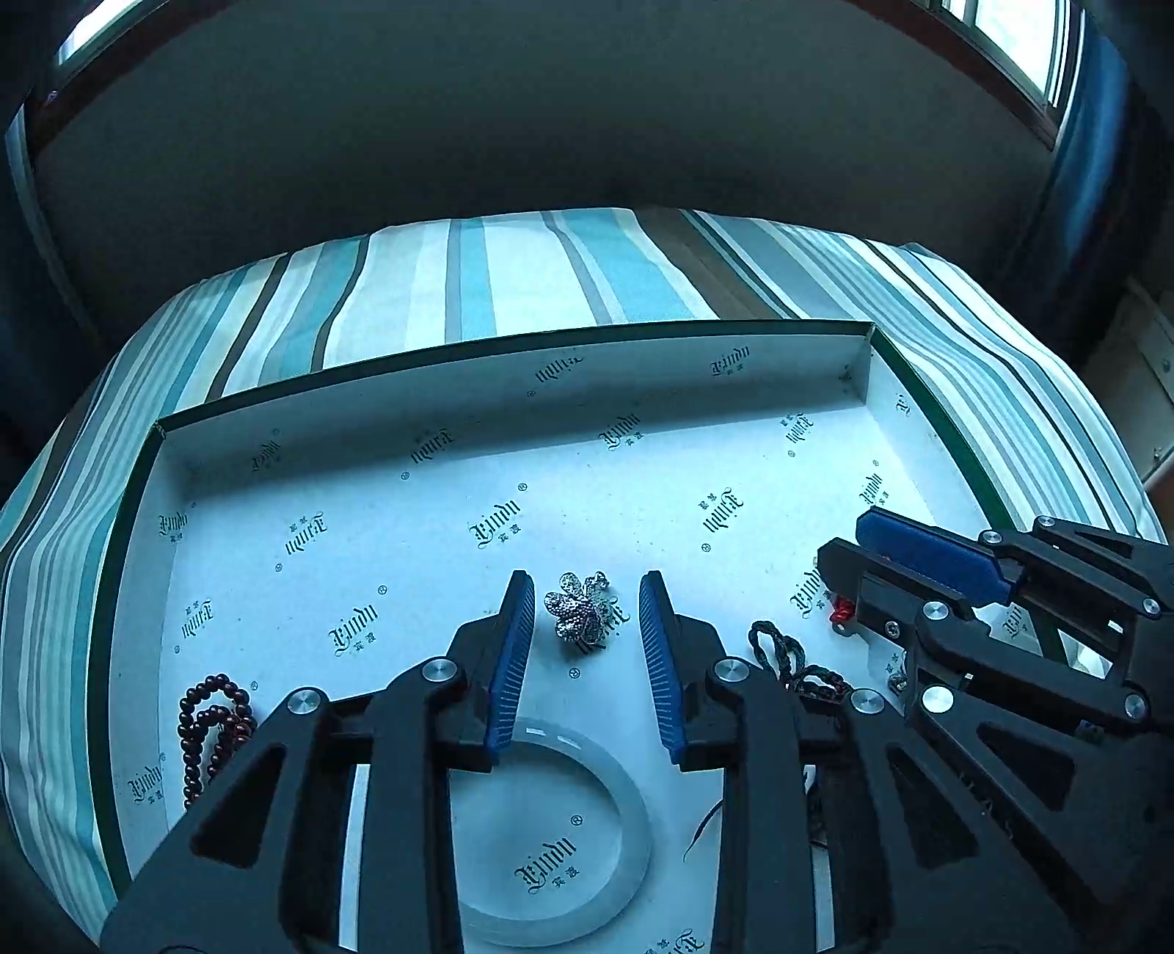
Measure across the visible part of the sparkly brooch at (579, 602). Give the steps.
Physical size ≈ 2.5 cm
Opposite edges: (562, 574), (604, 644)
Size in the image = √((604 − 562)² + (644 − 574)²) = 82 px
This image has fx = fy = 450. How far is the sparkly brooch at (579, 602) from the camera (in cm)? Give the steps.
Distance from the camera = focal length × physical size ÷ size in the image = 450 × 2.5 ÷ 82 = 13.7 cm
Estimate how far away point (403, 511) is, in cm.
14.8
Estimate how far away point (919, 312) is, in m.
0.297
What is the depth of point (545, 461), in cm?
16.3
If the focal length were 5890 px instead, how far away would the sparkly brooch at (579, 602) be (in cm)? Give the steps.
Distance from the camera = focal length × physical size ÷ size in the image = 5890 × 2.5 ÷ 82 = 179.6 cm
